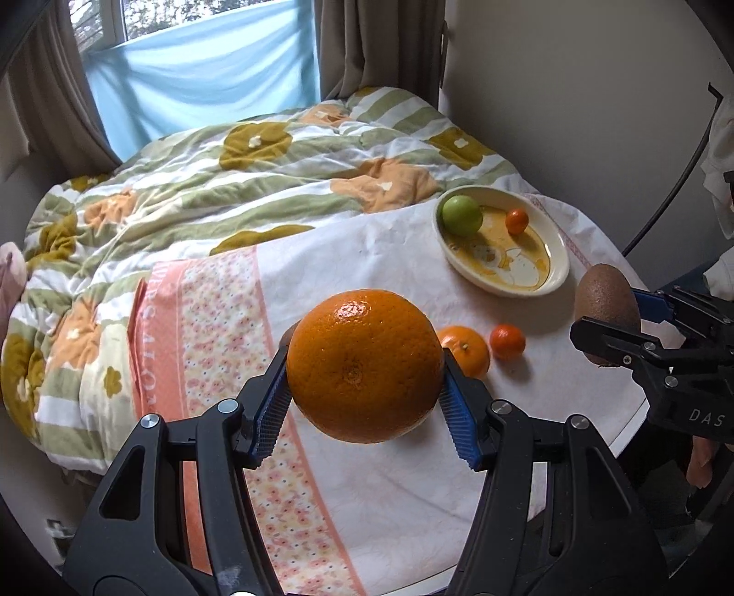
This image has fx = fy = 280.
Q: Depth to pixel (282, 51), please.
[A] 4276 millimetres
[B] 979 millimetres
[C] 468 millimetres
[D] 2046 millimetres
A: B
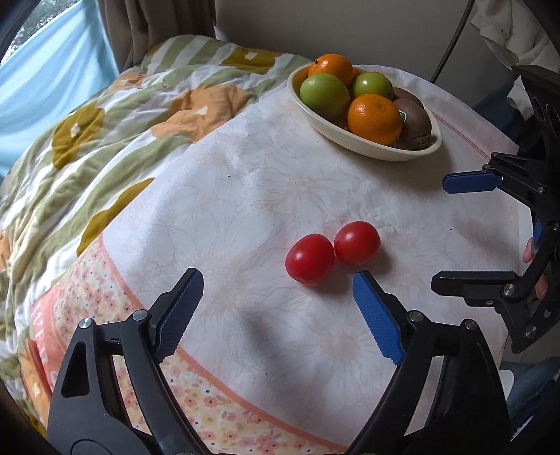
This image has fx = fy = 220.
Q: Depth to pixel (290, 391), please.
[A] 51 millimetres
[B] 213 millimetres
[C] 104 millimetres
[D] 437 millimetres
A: C
